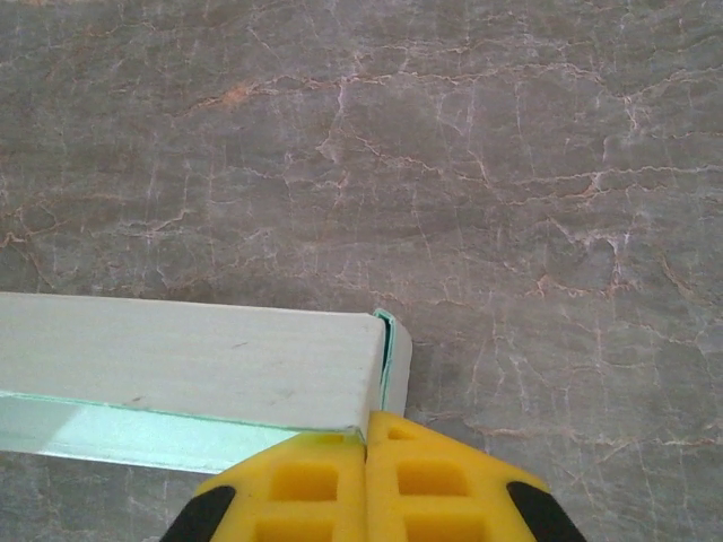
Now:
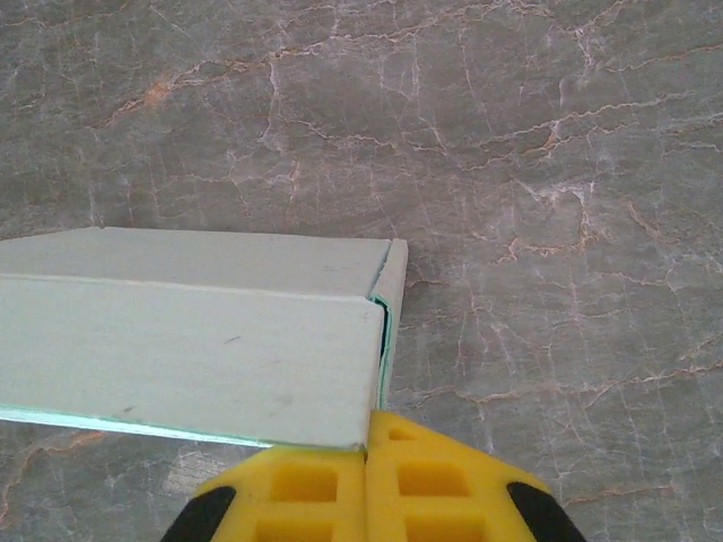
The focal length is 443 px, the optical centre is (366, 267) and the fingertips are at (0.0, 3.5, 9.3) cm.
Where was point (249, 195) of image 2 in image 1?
[296, 194]
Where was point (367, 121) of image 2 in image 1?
[419, 147]
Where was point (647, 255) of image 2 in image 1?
[678, 313]
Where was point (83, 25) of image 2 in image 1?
[187, 33]
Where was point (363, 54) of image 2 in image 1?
[425, 90]
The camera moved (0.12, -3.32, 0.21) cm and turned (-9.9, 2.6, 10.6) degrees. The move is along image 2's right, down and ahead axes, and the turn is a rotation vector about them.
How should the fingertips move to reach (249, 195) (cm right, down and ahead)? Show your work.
Same point in image 1: (296, 194)
Lens distortion: small
Without the rotation = (296, 194) rotated by (9.9, -2.6, -10.6) degrees = (252, 129)
Shift in y = 129 - 195 = -66 px
Pixels from centre = 129 - 267 = -138 px
Depth = (focal length × move down - pixels from centre × move ahead) / shift = (443 × (-3.32) - (-138) × 0.21) / (-66) = (-1470.76 - (-28.98)) / (-66) = -1441.78 / (-66) = 21.8 cm
Right of the camera = (x - centre x) × depth / focal length = (249 - 366) × 21.8 / 443 = -5.8 cm
Down from the camera = (y - centre y) × depth / focal length = (195 - 267) × 21.8 / 443 = -3.5 cm
Offset = (right, down, depth) - fingertips = (-5.8, -3.5, 21.8) - (0.0, 3.5, 9.3) = (-5.8, -7.0, 12.5) cm
Between the fingers? no
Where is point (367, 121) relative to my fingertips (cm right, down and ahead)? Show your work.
Same point in image 1: (419, 147)
Lens distortion: small
Without the rotation = (419, 147) rotated by (9.9, -2.6, -10.6) degrees = (370, 54)
Shift in y = 54 - 121 = -67 px
Pixels from centre = 54 - 267 = -213 px
Depth = (focal length × move down - pixels from centre × move ahead) / shift = (443 × (-3.32) - (-213) × 0.21) / (-67) = (-1470.76 - (-44.73)) / (-67) = -1426.03 / (-67) = 21.3 cm
Right of the camera = (x - centre x) × depth / focal length = (367 - 366) × 21.3 / 443 = 0.0 cm
Down from the camera = (y - centre y) × depth / focal length = (121 - 267) × 21.3 / 443 = -7.0 cm
Offset = (right, down, depth) - fingertips = (0.0, -7.0, 21.3) - (0.0, 3.5, 9.3) = (0.0, -10.5, 12.0) cm
Between the fingers? no
